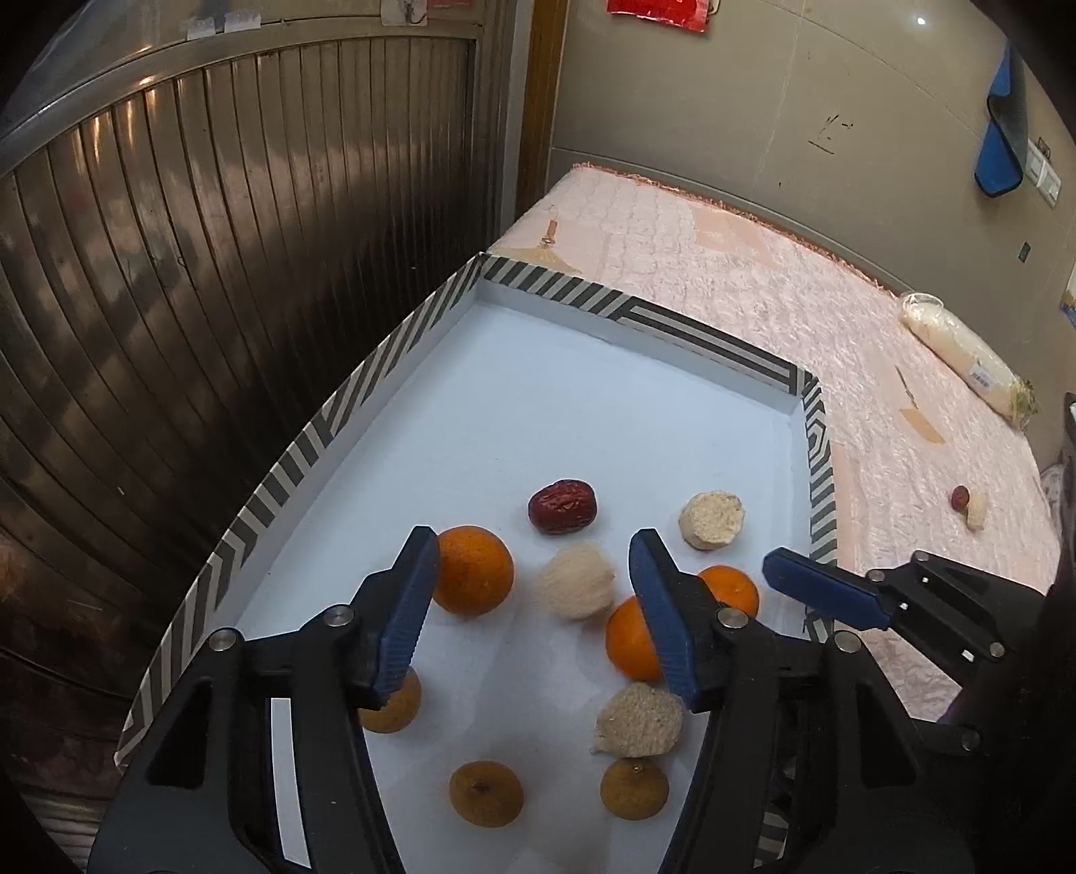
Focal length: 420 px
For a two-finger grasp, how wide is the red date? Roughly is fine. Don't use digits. three centimetres
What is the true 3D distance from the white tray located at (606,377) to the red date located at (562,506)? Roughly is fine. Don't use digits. ten centimetres
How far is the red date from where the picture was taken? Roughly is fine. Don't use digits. sixteen centimetres
